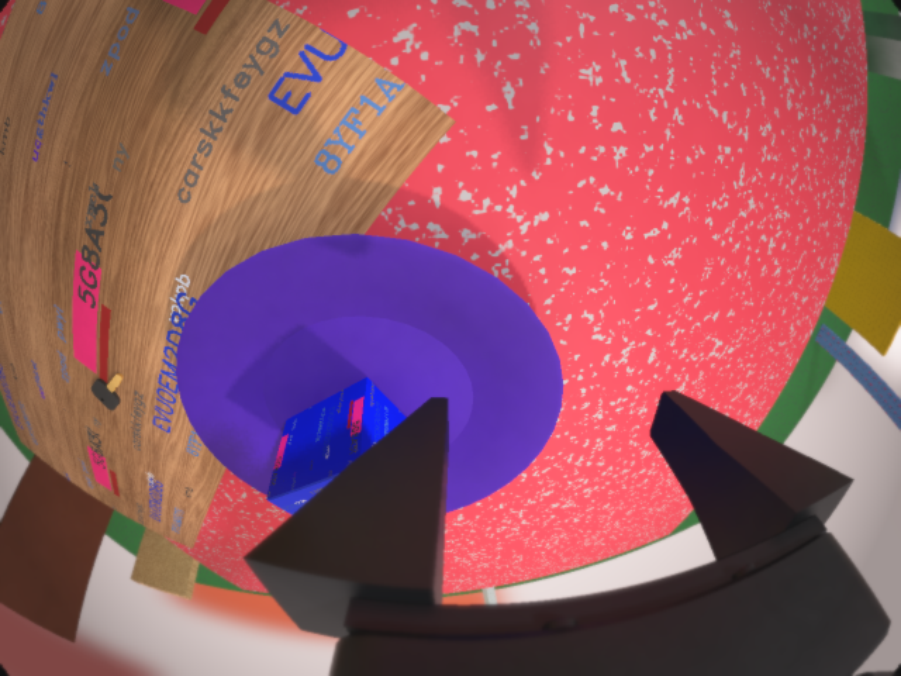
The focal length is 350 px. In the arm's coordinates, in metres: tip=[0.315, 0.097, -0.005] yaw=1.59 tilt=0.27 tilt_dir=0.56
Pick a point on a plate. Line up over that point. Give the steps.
Plate: at (380, 333)
Going straight down, the gripper lands at: (511, 318)
Offset right in the image ≈ -0.058 m
Offset up in the image ≈ -0.014 m
Image right, in the arm's axes = (cos(yaw), sin(yaw)) = (cos(1.59), sin(1.59)) = (-0.019, 1.000)
Image up, in the arm's axes = (-sin(yaw), cos(yaw)) = (-1.000, -0.019)
Move = offset right · image right + offset up · image up = -0.058 · (-0.019, 1.000) + (-0.014) · (-1.000, -0.019) = (0.015, -0.058) m
New position = tip + move = (0.315, 0.097) + (0.015, -0.058) = (0.330, 0.039) m
Distance to move = √(0.015² + (-0.058)²) = 0.060 m
Already lined up (within 0.02 m)? 0.060 ≥ 0.02, so no
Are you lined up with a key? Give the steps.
Key: at (107, 392)
Going straight down, the gripper lands at: (511, 318)
Offset right in the image ≈ -0.280 m
Offset up in the image ≈ -0.046 m
Image right, in the arm's axes = (cos(yaw), sin(yaw)) = (cos(1.59), sin(1.59)) = (-0.019, 1.000)
Image up, in the arm's axes = (-sin(yaw), cos(yaw)) = (-1.000, -0.019)
Move = offset right · image right + offset up · image up = -0.280 · (-0.019, 1.000) + (-0.046) · (-1.000, -0.019) = (0.051, -0.279) m
New position = tip + move = (0.315, 0.097) + (0.051, -0.279) = (0.366, -0.182) m
Distance to move = √(0.051² + (-0.279)²) = 0.284 m
Lined up (within 0.02 m)? 0.284 ≥ 0.02, so no
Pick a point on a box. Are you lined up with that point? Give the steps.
Box: at (328, 441)
Going straight down, the gripper lands at: (511, 318)
Offset right in the image ≈ -0.088 m
Offset up in the image ≈ -0.050 m
Image right, in the arm's axes = (cos(yaw), sin(yaw)) = (cos(1.59), sin(1.59)) = (-0.019, 1.000)
Image up, in the arm's axes = (-sin(yaw), cos(yaw)) = (-1.000, -0.019)
Move = offset right · image right + offset up · image up = -0.088 · (-0.019, 1.000) + (-0.050) · (-1.000, -0.019) = (0.052, -0.087) m
New position = tip + move = (0.315, 0.097) + (0.052, -0.087) = (0.367, 0.010) m
Distance to move = √(0.052² + (-0.087)²) = 0.101 m
Lined up (within 0.02 m)? 0.101 ≥ 0.02, so no
